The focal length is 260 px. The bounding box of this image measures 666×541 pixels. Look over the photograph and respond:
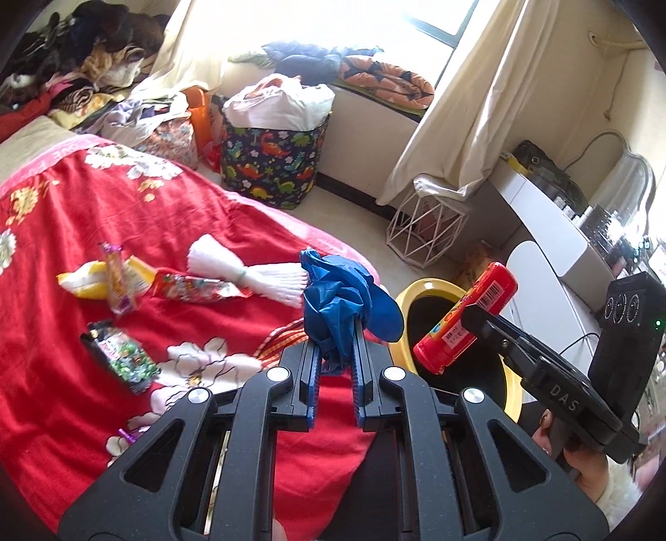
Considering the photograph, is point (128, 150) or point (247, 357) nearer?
point (247, 357)

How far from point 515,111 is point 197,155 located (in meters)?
1.779

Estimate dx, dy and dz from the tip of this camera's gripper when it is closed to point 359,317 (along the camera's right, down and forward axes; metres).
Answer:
(0.012, -0.012, -0.018)

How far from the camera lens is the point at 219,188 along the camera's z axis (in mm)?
368

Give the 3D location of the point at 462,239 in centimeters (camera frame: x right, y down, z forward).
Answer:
(78.7, -15.9, 141.9)

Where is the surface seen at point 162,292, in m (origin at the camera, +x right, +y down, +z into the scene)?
(-0.169, 0.027, 0.214)

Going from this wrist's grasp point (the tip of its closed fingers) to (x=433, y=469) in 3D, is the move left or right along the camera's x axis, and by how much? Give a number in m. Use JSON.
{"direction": "right", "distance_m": 0.023}

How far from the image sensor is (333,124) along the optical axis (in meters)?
1.293

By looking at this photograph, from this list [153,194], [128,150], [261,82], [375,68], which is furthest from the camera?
[375,68]

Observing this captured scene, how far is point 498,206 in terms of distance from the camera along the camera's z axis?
4.099ft

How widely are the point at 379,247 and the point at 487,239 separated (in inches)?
28.12

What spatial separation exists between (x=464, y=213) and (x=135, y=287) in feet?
4.143

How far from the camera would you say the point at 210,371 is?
20.0 centimetres

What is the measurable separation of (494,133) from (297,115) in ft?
2.976

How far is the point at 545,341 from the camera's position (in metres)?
0.464

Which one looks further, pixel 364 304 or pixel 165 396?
pixel 165 396

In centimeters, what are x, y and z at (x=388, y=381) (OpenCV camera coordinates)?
(1.8, 3.7, 7.5)

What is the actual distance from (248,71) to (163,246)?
4.955 ft

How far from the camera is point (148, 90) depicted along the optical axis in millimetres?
893

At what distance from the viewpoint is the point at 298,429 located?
2.68 inches

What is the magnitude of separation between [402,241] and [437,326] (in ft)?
4.275

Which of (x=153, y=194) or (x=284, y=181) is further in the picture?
(x=284, y=181)

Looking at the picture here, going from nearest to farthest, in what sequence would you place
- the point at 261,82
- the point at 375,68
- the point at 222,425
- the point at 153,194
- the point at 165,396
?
the point at 222,425
the point at 165,396
the point at 153,194
the point at 261,82
the point at 375,68

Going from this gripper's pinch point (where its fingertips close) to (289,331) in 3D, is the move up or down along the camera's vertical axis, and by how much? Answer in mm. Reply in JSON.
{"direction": "down", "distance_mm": 33}

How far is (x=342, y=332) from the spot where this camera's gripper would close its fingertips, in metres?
0.028

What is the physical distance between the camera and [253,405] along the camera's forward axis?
0.207ft

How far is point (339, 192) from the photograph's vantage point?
1556 millimetres
